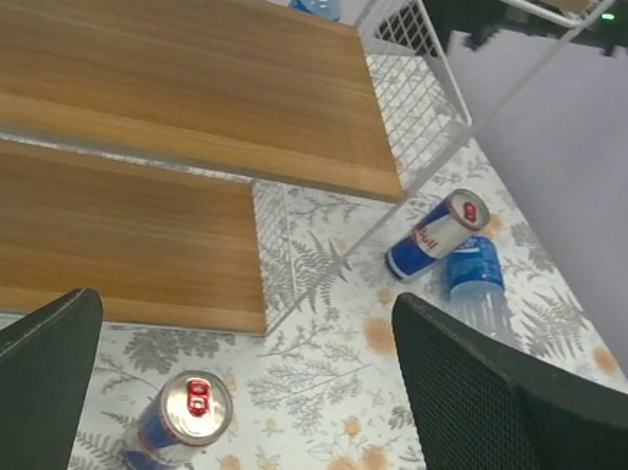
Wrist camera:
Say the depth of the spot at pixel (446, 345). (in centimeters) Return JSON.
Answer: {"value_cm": 11.1}
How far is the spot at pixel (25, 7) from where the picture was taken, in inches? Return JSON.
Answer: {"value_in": 13.5}
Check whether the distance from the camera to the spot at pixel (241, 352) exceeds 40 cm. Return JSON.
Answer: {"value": true}
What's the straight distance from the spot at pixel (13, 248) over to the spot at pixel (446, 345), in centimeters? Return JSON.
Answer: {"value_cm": 48.7}
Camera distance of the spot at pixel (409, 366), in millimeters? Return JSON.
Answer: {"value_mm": 136}
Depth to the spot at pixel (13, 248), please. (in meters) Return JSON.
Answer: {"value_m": 0.493}
